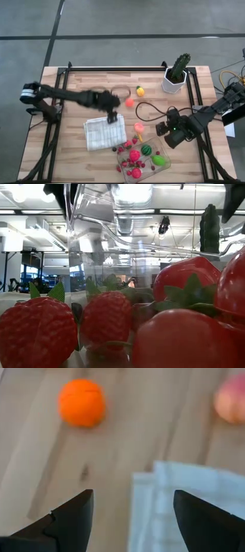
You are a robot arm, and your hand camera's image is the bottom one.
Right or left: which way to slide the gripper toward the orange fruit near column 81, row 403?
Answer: left
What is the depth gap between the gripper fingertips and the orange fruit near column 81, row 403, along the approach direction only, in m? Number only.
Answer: 0.110
